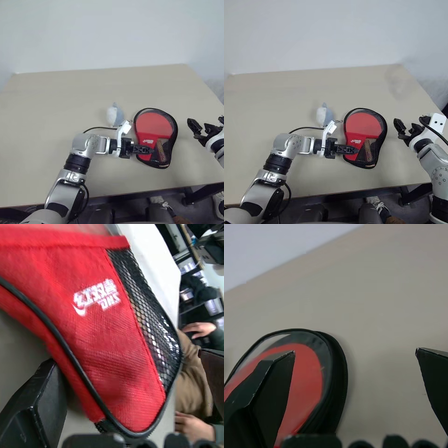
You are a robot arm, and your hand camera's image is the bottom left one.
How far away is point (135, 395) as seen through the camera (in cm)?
10.0

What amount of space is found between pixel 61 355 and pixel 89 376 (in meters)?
0.016

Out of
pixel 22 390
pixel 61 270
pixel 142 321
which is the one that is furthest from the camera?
pixel 142 321

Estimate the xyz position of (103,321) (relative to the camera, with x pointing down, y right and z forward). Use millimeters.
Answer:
(-8, -4, 103)

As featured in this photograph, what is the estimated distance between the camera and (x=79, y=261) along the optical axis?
11.0 centimetres

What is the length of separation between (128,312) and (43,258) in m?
0.059

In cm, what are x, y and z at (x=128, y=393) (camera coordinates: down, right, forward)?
(3.0, 0.9, 9.7)

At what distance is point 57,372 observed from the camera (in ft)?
0.250

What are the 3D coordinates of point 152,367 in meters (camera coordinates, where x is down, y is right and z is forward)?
(0.021, 0.026, 0.118)

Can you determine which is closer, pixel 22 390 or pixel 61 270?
pixel 22 390

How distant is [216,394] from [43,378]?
0.078 metres

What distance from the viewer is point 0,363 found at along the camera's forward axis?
0.265 ft

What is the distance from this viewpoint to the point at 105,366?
91 millimetres

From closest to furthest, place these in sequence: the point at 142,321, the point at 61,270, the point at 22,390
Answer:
the point at 22,390 → the point at 61,270 → the point at 142,321

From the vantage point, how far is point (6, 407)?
0.061 meters

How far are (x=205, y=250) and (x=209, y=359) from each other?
149 mm

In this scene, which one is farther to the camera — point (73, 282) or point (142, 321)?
point (142, 321)

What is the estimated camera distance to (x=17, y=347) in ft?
0.280

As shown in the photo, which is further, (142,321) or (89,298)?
(142,321)

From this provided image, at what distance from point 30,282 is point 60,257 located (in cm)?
3.0

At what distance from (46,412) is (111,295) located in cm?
7.7

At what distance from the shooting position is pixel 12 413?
5.8cm

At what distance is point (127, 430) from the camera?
8.5 cm
